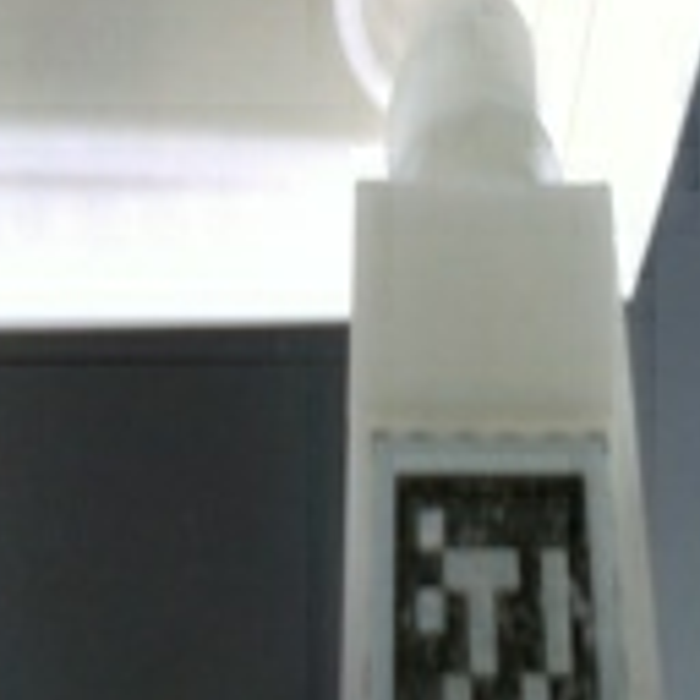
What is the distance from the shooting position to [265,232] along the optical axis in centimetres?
15.8

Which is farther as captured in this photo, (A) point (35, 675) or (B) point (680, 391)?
(A) point (35, 675)

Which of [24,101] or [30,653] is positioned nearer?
[24,101]

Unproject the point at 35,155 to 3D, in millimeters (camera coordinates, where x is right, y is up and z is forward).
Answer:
(-52, 18, 150)

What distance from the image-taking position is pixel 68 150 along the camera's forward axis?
15.0 cm

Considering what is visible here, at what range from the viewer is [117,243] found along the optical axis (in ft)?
0.52

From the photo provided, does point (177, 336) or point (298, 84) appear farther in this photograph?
point (177, 336)

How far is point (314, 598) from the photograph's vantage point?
0.27 meters

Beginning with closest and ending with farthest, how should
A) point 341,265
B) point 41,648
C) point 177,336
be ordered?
1. point 341,265
2. point 177,336
3. point 41,648

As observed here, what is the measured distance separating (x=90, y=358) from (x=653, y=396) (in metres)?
0.15

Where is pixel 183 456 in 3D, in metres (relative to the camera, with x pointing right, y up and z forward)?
(-0.043, -0.016, 0.234)

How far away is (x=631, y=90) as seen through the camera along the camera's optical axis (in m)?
0.15

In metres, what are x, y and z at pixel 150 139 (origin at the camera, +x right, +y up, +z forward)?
(-0.033, 0.020, 0.150)

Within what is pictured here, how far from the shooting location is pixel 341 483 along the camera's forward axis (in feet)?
0.80

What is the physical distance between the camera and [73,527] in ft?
0.80

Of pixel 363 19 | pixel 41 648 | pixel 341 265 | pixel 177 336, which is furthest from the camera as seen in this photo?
pixel 41 648

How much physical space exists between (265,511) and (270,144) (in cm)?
10.6

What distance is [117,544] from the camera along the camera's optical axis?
0.817 ft

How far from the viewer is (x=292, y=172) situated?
15.4 cm

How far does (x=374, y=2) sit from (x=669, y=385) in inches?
5.17

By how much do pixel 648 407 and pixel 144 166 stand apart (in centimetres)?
14.9

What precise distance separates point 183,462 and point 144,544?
25mm

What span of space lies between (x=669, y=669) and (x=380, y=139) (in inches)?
8.35
